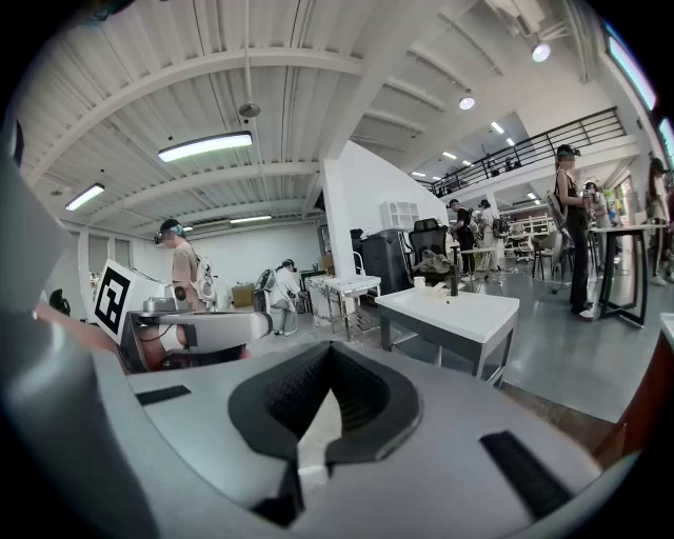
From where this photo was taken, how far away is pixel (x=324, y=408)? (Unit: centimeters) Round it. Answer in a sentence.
The range from the camera to pixel (x=324, y=408) is 103 cm.

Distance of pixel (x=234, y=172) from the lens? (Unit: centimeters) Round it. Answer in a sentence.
The distance between the lens and pixel (x=234, y=172) is 221 cm.

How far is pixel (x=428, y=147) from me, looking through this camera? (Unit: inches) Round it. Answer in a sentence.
Pixel (x=428, y=147) is at a depth of 219 in.

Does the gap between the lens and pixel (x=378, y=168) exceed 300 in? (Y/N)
N

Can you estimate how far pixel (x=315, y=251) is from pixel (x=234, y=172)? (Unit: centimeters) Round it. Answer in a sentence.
Taking depth into account, pixel (x=234, y=172) and pixel (x=315, y=251) are 349 cm apart.

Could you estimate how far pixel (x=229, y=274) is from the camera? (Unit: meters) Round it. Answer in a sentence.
Looking through the camera, pixel (x=229, y=274) is about 4.68 m away.

